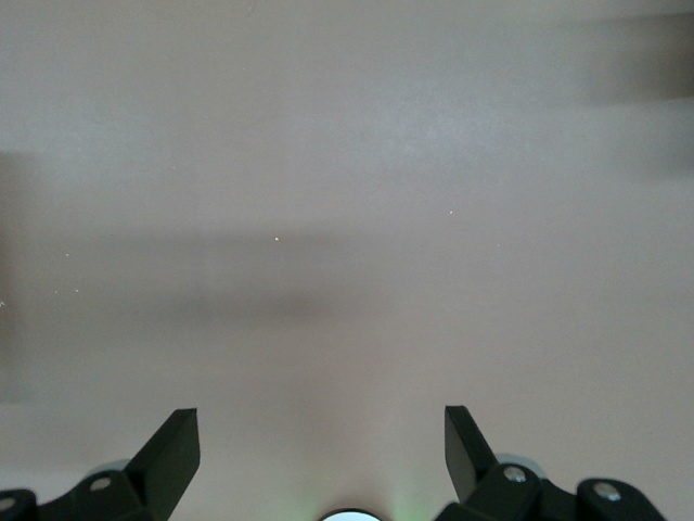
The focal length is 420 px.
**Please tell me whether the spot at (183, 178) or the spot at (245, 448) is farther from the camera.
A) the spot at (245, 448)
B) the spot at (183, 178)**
A) the spot at (245, 448)

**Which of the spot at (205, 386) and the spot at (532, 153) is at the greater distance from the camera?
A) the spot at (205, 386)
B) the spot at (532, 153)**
A) the spot at (205, 386)

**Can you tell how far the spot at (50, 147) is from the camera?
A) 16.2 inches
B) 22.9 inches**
B) 22.9 inches

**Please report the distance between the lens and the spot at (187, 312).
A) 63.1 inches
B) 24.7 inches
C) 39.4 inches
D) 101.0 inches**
B) 24.7 inches

